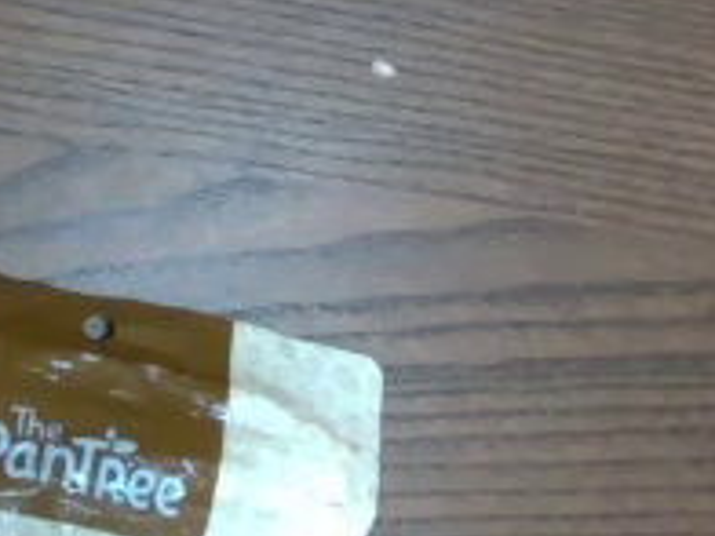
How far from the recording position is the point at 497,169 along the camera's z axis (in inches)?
13.82

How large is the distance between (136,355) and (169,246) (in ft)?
0.113

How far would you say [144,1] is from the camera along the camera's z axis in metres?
0.320

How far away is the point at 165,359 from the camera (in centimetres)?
30.0

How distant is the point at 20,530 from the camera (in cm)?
26.6

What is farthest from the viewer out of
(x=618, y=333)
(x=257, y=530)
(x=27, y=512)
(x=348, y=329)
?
(x=618, y=333)

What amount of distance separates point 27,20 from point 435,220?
0.125 metres

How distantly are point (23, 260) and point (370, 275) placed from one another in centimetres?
9.6

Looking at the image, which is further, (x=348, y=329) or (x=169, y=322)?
(x=348, y=329)

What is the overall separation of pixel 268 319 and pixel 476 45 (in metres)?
0.099

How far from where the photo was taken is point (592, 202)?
1.183 feet

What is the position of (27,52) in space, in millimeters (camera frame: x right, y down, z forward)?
(-87, -57, 308)

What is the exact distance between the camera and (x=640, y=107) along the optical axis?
0.368 m

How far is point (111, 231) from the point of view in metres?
0.311

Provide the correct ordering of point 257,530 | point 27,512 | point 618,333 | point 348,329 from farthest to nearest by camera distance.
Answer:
point 618,333 → point 348,329 → point 257,530 → point 27,512

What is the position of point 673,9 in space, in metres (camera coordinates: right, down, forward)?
(0.089, -0.074, 0.375)

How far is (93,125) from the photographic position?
12.29 inches

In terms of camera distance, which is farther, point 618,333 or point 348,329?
point 618,333

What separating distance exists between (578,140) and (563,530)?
112 mm

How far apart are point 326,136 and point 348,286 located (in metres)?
0.042

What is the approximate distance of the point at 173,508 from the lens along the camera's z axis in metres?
0.283

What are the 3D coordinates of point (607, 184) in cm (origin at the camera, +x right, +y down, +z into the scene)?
(6.9, -2.3, 36.3)

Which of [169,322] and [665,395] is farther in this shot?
[665,395]
